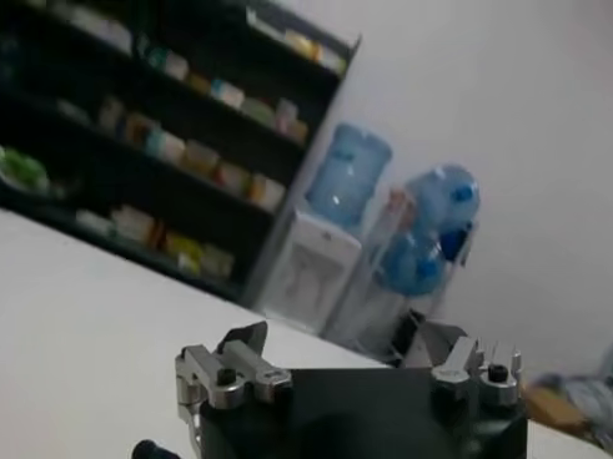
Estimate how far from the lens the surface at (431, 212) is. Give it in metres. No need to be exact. Depth: 1.67 m.
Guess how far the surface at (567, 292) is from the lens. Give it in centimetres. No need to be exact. Somewhere near 218 cm.
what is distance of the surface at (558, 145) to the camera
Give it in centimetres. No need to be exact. Around 200 cm.
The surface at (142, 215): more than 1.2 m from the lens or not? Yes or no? Yes
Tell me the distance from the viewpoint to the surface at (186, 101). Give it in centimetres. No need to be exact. Somewhere near 186 cm.
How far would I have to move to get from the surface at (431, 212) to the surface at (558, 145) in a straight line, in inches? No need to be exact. ~35 in
